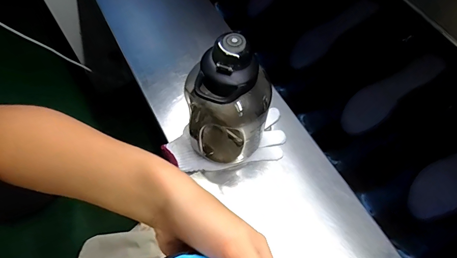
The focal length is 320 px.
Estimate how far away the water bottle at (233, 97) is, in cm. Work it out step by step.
Opposite edges: (227, 32), (228, 164)
True size ≈ 19.9 cm
Size in pixels = √((228 − 227)² + (164 − 32)²) = 132 px
Distance = focal length × true size / size in pixels = 320 × 19.9 / 132 = 48.2 cm
